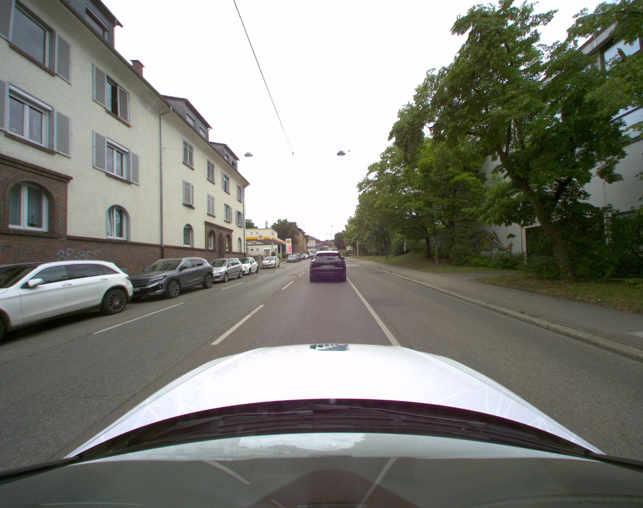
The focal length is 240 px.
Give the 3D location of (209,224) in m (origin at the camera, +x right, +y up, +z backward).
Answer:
(-10.34, 2.43, -21.34)

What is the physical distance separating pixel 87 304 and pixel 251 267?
47.3ft

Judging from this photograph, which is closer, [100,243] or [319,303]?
[319,303]

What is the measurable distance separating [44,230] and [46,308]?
20.0 feet

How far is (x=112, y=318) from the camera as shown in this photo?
6518mm

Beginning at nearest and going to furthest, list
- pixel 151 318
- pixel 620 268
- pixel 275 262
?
pixel 151 318 < pixel 620 268 < pixel 275 262

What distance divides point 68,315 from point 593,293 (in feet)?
43.9

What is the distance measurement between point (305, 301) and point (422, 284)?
5902 millimetres

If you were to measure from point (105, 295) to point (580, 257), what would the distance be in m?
14.8

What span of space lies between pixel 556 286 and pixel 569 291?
2.48 ft

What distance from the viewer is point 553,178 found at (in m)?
6.61

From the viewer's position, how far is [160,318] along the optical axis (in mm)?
6229

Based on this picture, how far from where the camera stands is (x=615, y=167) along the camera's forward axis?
10.3 meters

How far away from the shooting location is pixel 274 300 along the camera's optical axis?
799 cm

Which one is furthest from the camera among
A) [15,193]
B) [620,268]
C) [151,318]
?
[15,193]

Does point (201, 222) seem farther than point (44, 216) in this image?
Yes

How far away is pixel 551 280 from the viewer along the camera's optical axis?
26.9 feet

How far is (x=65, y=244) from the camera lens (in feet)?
31.6

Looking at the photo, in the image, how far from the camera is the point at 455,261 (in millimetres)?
17360

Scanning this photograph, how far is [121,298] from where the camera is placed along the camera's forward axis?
7465 mm

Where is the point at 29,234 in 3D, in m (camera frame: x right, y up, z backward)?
(-10.37, 0.62, -8.42)

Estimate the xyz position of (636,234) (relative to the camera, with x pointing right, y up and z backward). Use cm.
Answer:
(952, 54, -737)

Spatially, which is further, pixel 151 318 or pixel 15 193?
pixel 15 193
